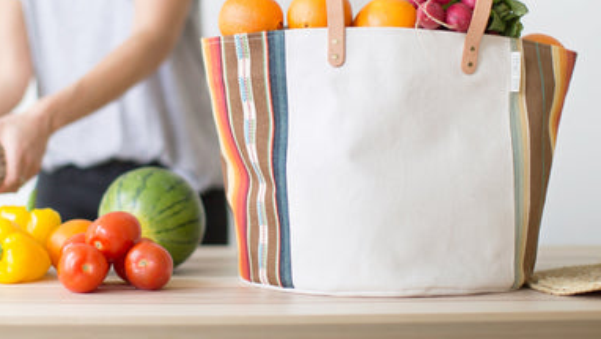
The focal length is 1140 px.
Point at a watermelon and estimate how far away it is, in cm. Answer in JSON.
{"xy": [159, 208], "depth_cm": 159.2}
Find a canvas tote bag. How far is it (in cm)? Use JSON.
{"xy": [386, 145], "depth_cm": 134.1}
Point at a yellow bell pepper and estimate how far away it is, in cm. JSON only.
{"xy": [5, 254], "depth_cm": 147.9}
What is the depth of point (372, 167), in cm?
134.2
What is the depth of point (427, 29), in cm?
136.0
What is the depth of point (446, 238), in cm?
135.0
